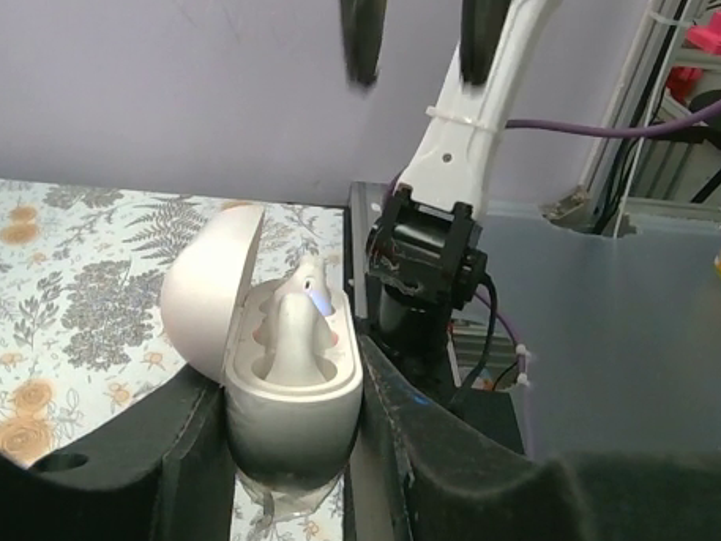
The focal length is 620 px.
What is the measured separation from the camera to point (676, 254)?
0.76 m

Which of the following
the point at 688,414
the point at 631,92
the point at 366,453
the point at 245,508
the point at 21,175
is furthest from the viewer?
the point at 21,175

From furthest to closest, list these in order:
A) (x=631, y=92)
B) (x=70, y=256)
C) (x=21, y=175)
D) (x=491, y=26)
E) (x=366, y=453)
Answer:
(x=21, y=175) → (x=631, y=92) → (x=70, y=256) → (x=491, y=26) → (x=366, y=453)

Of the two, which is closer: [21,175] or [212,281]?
[212,281]

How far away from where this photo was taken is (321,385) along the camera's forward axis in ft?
0.33

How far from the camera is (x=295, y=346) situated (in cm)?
10.4

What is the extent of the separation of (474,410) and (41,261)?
1.429 feet

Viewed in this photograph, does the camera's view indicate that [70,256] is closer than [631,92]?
Yes

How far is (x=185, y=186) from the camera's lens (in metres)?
0.77

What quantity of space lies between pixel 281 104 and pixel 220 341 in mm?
652

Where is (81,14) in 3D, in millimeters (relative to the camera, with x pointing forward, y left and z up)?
(644, 304, 279)

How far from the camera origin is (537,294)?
659mm

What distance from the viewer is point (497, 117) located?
17.78 inches

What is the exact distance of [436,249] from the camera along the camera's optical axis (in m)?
0.46

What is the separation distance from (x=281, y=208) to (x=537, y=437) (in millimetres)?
384

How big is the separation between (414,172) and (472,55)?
34.7 cm

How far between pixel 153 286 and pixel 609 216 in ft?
1.78

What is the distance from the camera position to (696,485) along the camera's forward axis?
0.04m

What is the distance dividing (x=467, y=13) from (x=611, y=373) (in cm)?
52.0

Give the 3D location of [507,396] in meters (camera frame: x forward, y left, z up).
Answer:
(0.528, -0.121, -0.105)

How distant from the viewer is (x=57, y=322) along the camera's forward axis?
52.4 cm

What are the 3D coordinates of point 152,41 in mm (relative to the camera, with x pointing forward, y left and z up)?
(665, 231, 254)
